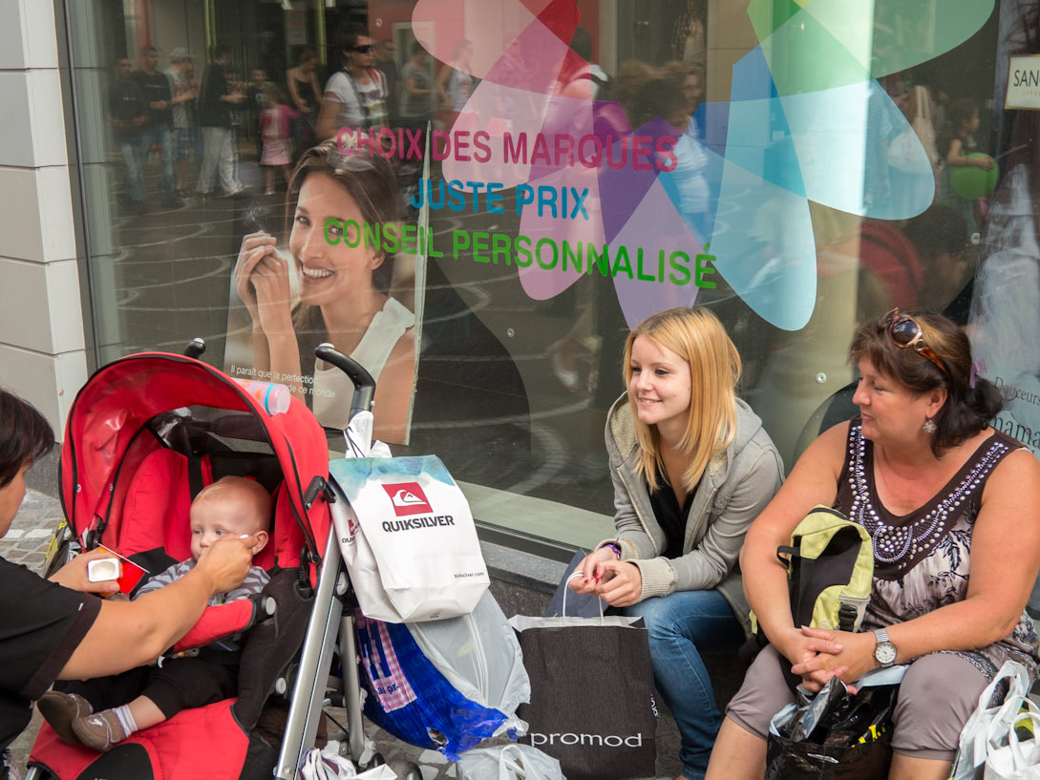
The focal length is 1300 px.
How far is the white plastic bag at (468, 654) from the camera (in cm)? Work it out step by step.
Edges: (454, 618), (522, 734)
Actual span: about 32.3 cm
Span in the image = sqrt((522 - 454)^2 + (734 - 618)^2) = 134 px
Depth = focal length * actual span / span in the image = 1300 * 32.3 / 134 = 313.4 cm
